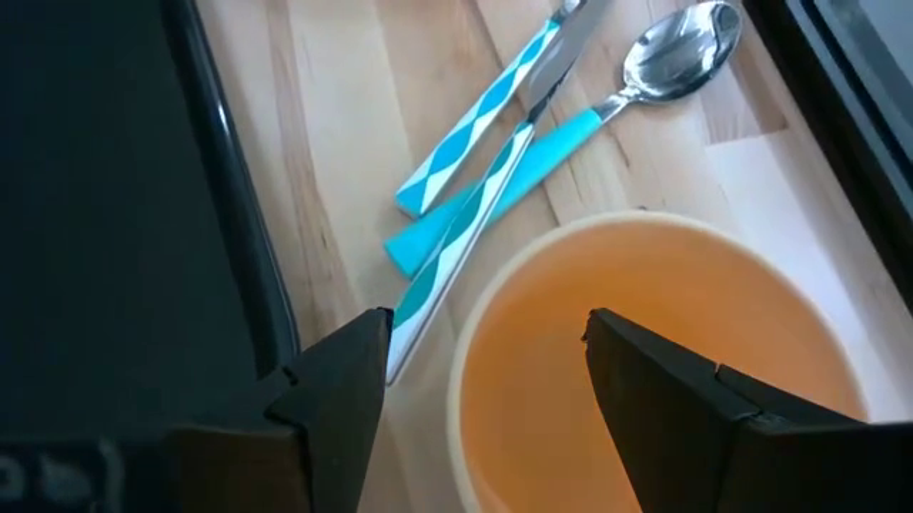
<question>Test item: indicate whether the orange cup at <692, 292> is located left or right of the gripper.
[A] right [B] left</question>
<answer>[A] right</answer>
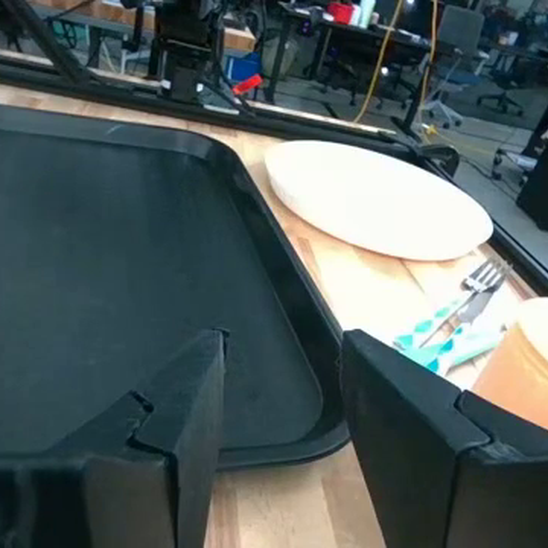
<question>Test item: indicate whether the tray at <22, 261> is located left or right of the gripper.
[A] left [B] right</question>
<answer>[A] left</answer>
